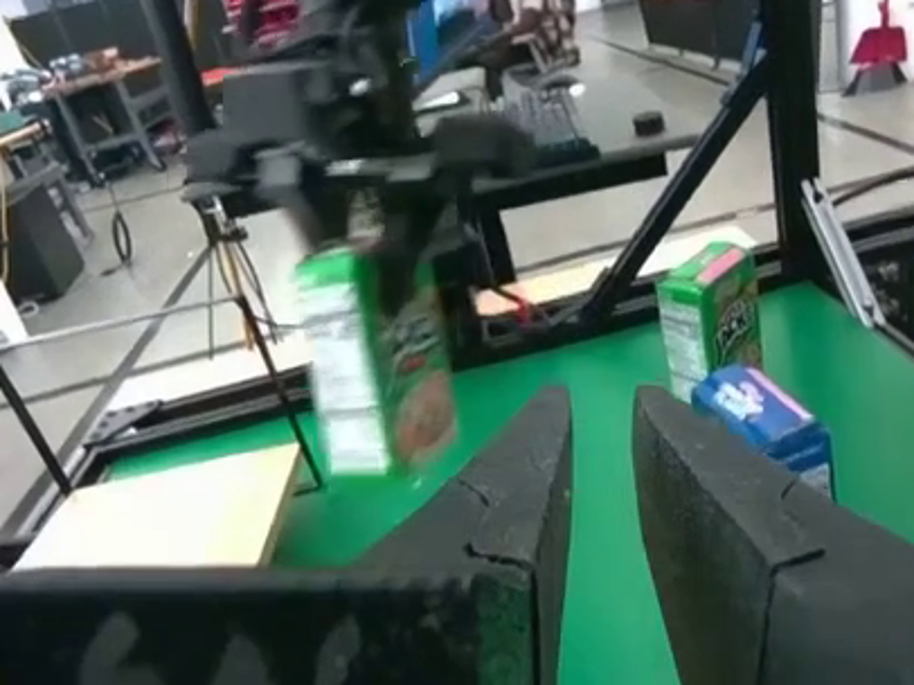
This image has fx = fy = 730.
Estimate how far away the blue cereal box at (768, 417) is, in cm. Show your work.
Physical size ≈ 7.4 cm
Endpoints: (709, 377), (831, 459)
Apparent size = √((831 - 709)² + (459 - 377)²) = 147 px
Distance from the camera = focal length · physical size / apparent size = 730 · 7.4 / 147 = 36.7 cm
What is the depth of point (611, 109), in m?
1.318
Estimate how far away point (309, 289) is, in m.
0.371
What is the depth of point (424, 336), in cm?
40.9
